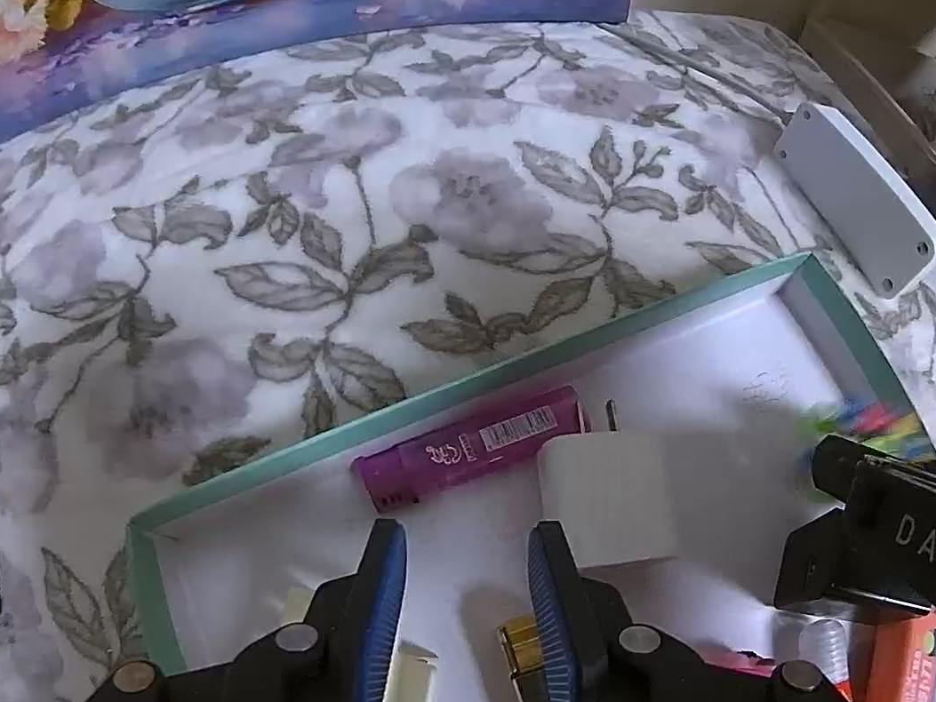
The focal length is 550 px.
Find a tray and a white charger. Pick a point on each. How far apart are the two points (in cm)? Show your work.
Tray: pixel (266, 477), depth: about 16.5 cm
White charger: pixel (608, 499), depth: about 15.8 cm
Gap across the image: about 10.7 cm
Depth gap = 16.5 - 15.8 = 0.7 cm
Total distance = sqrt(gap across the image^2 + depth gap^2) = sqrt(10.7^2 + 0.7^2) = 10.7 cm
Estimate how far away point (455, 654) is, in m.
0.161
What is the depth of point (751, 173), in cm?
25.8
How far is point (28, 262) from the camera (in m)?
0.213
